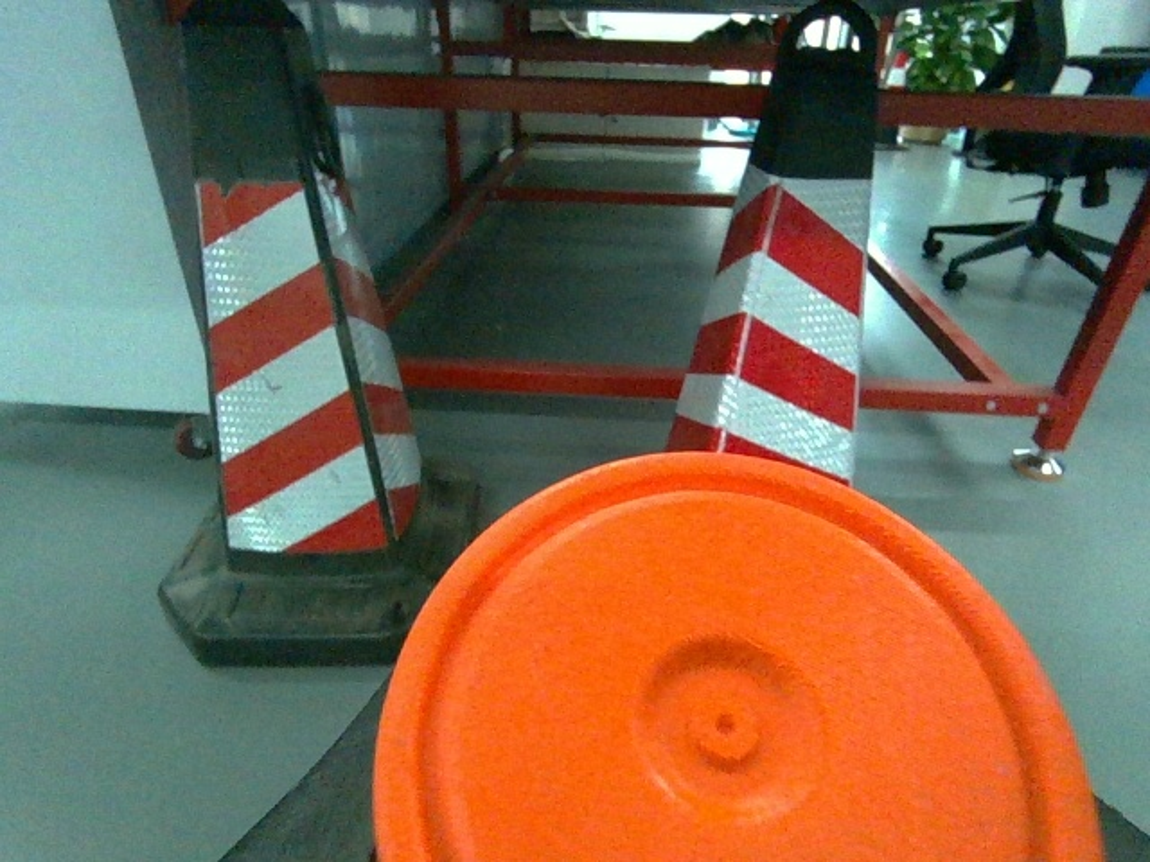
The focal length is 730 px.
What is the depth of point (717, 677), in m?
0.073
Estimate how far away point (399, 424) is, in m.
0.872
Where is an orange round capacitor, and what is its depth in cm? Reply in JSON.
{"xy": [728, 692], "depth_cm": 7.3}
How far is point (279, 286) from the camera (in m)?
0.704
